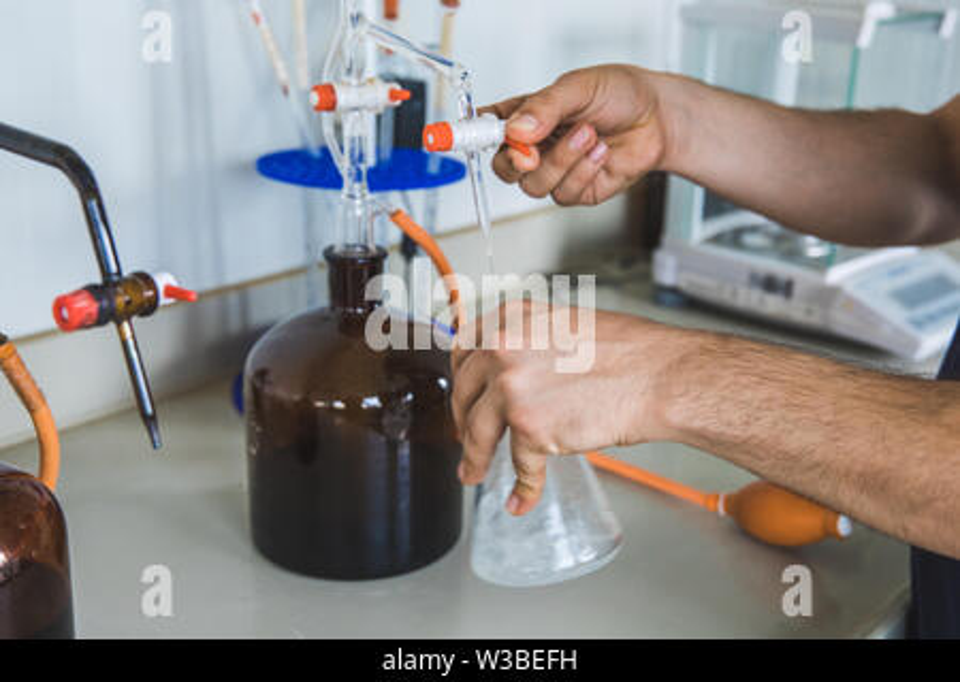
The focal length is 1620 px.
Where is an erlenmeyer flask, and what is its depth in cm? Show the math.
Location: (542, 529)
Endpoints: (474, 540), (611, 512)
Span in the image = √((611 - 474)² + (540 - 512)²) = 140 px
Real span ≈ 8.6 cm
Depth = focal length × real span / span in the image = 1620 × 8.6 / 140 = 99.5 cm
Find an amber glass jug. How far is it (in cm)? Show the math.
Location: (348, 437)
Endpoints: (331, 250), (361, 578)
Span in the image = √((361 - 331)² + (578 - 250)²) = 329 px
Real span ≈ 19.8 cm
Depth = focal length × real span / span in the image = 1620 × 19.8 / 329 = 97.5 cm
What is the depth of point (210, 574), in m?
1.005
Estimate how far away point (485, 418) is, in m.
0.856
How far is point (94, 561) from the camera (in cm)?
101.2
